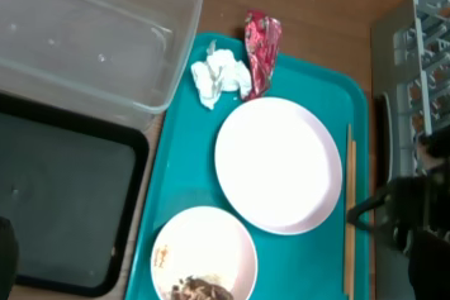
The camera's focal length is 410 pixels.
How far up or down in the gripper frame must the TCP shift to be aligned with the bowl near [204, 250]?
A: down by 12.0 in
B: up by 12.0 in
A
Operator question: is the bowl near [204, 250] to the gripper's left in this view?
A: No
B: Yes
B
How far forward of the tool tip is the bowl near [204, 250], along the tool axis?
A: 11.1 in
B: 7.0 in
A
